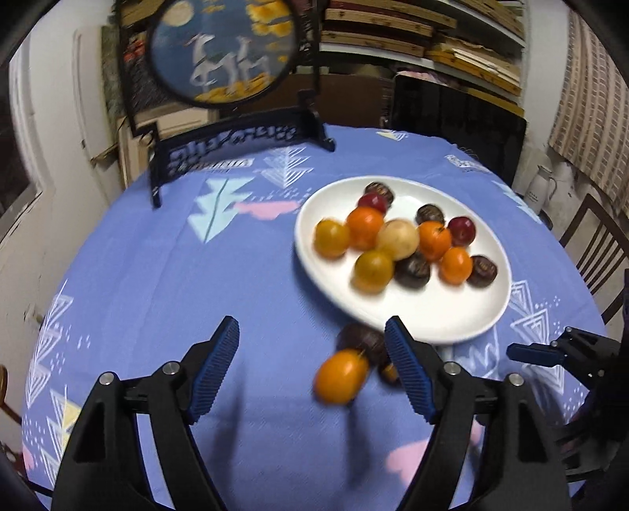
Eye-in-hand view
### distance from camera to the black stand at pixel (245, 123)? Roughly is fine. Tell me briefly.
16 inches from the camera.

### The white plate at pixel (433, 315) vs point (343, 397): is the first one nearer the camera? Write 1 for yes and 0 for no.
0

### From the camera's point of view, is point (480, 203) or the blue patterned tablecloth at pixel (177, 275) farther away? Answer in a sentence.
Point (480, 203) is deeper.

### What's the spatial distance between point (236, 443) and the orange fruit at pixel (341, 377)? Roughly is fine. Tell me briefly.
About 4 inches, straight-line.

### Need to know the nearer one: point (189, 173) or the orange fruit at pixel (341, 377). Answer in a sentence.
The orange fruit at pixel (341, 377) is closest.

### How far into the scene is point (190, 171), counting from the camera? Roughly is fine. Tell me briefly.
16 inches.

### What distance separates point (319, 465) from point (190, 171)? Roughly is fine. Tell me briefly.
Roughly 19 inches.

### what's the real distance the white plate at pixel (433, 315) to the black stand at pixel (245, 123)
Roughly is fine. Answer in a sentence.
I'd say 18 inches.

